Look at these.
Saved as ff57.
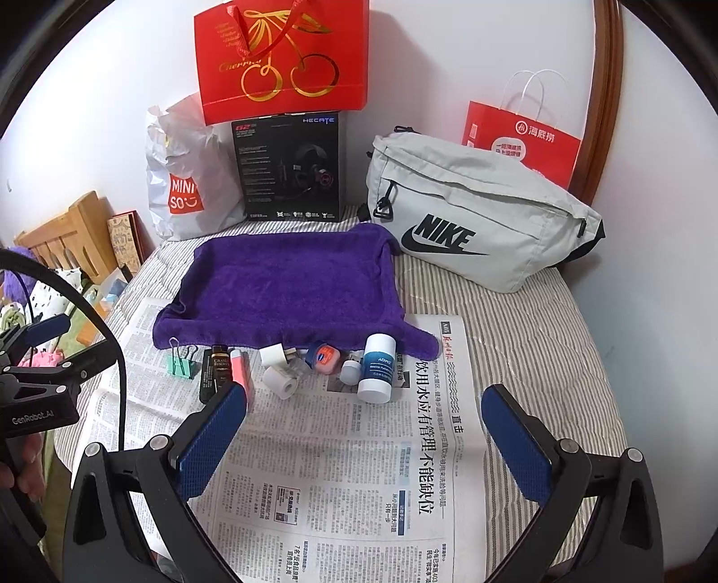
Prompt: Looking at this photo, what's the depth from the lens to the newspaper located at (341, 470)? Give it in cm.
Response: Around 23.9 centimetres.

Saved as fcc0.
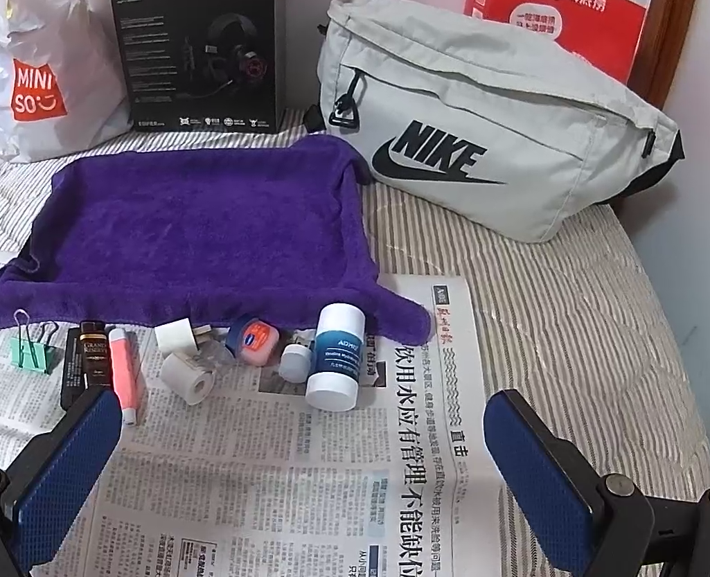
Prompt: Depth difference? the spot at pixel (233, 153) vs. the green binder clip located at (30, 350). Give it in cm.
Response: Around 16.8 centimetres.

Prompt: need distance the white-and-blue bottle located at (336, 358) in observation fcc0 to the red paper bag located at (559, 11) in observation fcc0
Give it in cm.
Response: Around 47.4 centimetres.

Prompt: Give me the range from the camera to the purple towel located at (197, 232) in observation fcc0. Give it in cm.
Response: Around 40.0 centimetres.

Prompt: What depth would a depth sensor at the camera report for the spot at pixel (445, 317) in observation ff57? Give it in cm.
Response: Around 37.4 centimetres.

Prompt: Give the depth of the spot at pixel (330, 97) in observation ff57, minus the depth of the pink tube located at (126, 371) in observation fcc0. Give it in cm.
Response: 7.3 centimetres.

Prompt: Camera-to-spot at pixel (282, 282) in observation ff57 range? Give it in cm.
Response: Around 42.0 centimetres.

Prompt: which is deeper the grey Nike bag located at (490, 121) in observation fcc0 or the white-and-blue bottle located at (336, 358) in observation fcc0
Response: The grey Nike bag.

